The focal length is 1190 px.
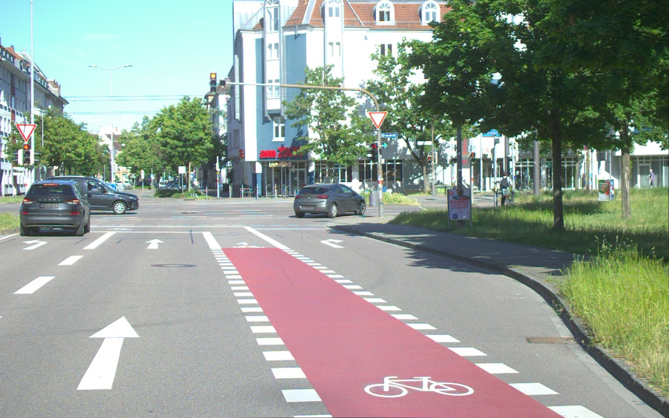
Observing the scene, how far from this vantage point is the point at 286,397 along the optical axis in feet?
29.2

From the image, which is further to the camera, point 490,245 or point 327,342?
point 490,245

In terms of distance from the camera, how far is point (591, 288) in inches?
539

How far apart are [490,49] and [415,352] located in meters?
16.8

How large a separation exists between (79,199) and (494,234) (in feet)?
39.2

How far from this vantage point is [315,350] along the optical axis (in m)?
11.4

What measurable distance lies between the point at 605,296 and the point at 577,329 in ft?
2.81

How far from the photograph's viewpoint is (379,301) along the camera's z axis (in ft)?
53.4

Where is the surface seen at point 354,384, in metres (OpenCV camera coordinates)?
(0.17, 1.42, 9.47)

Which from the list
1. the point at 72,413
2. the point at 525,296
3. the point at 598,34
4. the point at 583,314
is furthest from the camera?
the point at 598,34

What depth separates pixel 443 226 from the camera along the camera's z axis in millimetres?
36657

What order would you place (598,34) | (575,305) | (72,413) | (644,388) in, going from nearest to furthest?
(72,413) < (644,388) < (575,305) < (598,34)

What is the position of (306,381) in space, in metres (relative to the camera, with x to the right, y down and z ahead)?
(-0.21, 1.42, 9.65)

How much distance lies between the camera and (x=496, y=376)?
9836 mm

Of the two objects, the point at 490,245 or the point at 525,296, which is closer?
the point at 525,296

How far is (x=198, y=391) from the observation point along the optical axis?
30.2 ft

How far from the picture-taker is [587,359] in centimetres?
1095

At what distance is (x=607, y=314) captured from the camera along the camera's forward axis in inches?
455

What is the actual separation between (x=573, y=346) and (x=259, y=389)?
3991mm

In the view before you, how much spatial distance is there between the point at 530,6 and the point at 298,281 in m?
11.0

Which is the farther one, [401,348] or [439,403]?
[401,348]

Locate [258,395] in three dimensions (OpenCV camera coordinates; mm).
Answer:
(-558, 1420, 8958)

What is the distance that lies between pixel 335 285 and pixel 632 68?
306 inches
